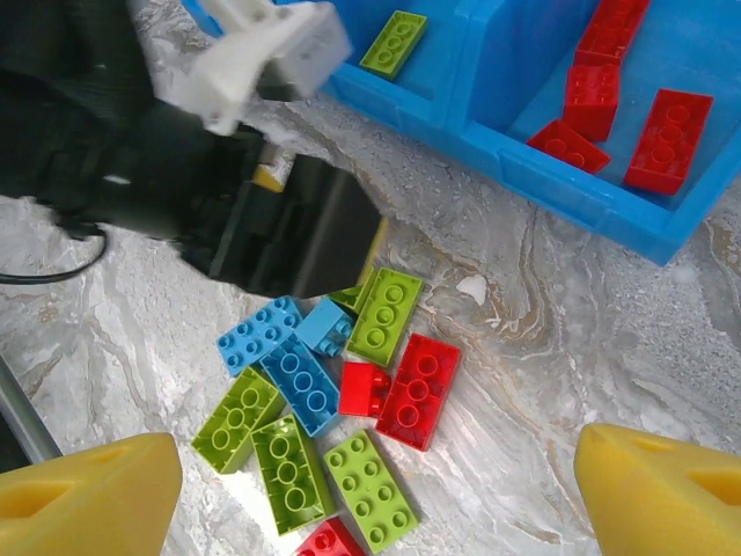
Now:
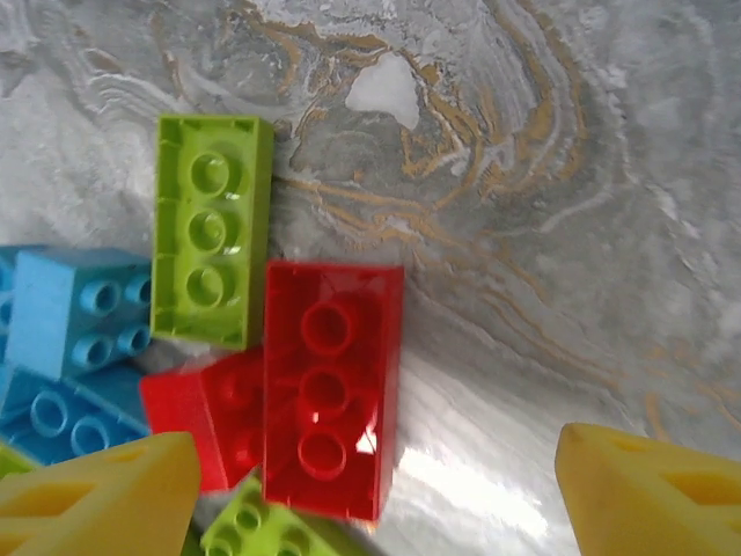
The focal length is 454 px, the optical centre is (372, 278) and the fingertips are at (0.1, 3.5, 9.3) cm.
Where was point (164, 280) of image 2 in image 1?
[357, 330]
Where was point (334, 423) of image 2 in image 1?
[417, 404]
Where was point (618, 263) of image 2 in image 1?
[549, 381]
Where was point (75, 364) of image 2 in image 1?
[320, 348]
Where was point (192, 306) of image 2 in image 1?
[367, 344]
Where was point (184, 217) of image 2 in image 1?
[374, 308]
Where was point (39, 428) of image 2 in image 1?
[284, 368]
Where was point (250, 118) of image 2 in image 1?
[419, 280]
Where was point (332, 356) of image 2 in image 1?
[426, 376]
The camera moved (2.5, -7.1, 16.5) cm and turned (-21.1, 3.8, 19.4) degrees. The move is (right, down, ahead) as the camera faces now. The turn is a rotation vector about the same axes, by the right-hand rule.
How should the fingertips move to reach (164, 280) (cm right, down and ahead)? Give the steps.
Match in image 1: (357, 330)
Lens distortion: small
Without the rotation = (357, 330) rotated by (21.1, -3.8, -19.4) degrees = (316, 171)
Disparity in x = 316 − 164 = 152 px
Pixels from centre = 316 − 372 = -56 px
Depth = (focal length × move right − pixels from centre × move ahead) / disparity = (454 × 2.5 − (-56) × 16.5) / 152 = (1135 − (-924)) / 152 = 2059 / 152 = 13.5 cm
Right of the camera = (x − centre x) × depth / focal length = (164 − 372) × 13.5 / 454 = -6.2 cm
Down from the camera = (y − centre y) × depth / focal length = (280 − 278) × 13.5 / 454 = 0.1 cm
From the fingertips = (right, down, depth) − fingertips = (-6.2, 0.1, 13.5) − (0.1, 3.5, 9.3) = (-6.3, -3.4, 4.2) cm
If I closed now, would that point be between the fingertips? no
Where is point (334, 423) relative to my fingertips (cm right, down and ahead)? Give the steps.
Match in image 1: (417, 404)
Lens distortion: small
Without the rotation = (417, 404) rotated by (21.1, -3.8, -19.4) degrees = (396, 220)
Disparity in y = 220 − 423 = -203 px
Pixels from centre = 220 − 278 = -58 px
Depth = (focal length × move down − pixels from centre × move ahead) / disparity = (454 × (-7.1) − (-58) × 16.5) / (-203) = (-3223.4 − (-957)) / (-203) = -2266.4 / (-203) = 11.2 cm
Right of the camera = (x − centre x) × depth / focal length = (334 − 372) × 11.2 / 454 = -0.9 cm
Down from the camera = (y − centre y) × depth / focal length = (423 − 278) × 11.2 / 454 = 3.6 cm
From the fingertips = (right, down, depth) − fingertips = (-0.9, 3.6, 11.2) − (0.1, 3.5, 9.3) = (-1.0, 0.1, 1.9) cm
If I closed now, would that point be between the fingertips? no
